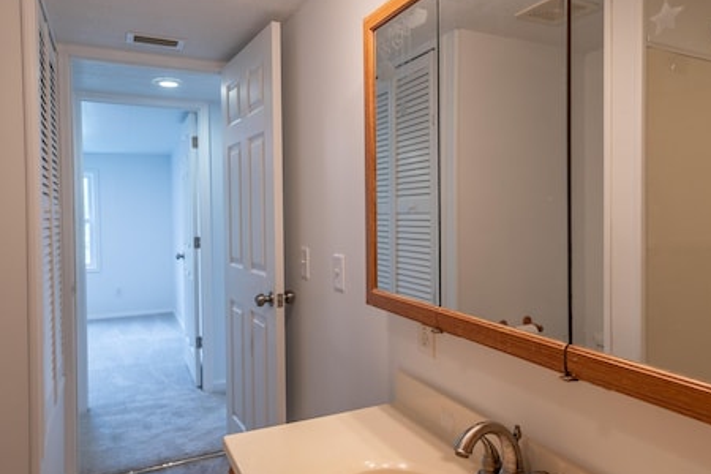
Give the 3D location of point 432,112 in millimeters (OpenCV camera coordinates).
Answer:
(194, -317, 1177)

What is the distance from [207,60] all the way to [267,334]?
154 cm

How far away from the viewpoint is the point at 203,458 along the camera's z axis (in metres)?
2.62

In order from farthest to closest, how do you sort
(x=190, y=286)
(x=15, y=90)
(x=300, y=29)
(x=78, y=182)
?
(x=190, y=286), (x=78, y=182), (x=300, y=29), (x=15, y=90)

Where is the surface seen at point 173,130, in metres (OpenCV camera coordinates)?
(-1.83, -1.08, 4.57)

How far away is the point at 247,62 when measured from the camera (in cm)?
208

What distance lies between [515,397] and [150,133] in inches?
183

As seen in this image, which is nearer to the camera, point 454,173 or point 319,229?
point 454,173

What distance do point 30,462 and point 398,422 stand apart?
1.24 m

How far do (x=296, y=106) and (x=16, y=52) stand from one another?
977 millimetres

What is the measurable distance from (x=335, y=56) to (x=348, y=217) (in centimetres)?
57

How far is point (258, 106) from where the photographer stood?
1.98 m

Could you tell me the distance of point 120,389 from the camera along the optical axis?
3.64m

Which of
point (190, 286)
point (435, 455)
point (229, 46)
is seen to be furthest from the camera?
point (190, 286)

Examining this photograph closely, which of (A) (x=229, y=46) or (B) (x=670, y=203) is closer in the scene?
(B) (x=670, y=203)

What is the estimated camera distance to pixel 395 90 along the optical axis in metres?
1.28

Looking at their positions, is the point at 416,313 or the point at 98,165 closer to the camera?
the point at 416,313

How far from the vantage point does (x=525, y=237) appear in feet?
3.12

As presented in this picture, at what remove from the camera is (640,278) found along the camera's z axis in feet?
2.40

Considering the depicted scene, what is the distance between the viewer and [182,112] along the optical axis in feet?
12.5

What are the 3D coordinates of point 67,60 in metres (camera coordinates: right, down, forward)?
(-1.41, -0.86, 2.19)

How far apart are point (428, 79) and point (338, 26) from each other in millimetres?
577

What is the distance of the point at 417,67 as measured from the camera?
121 cm
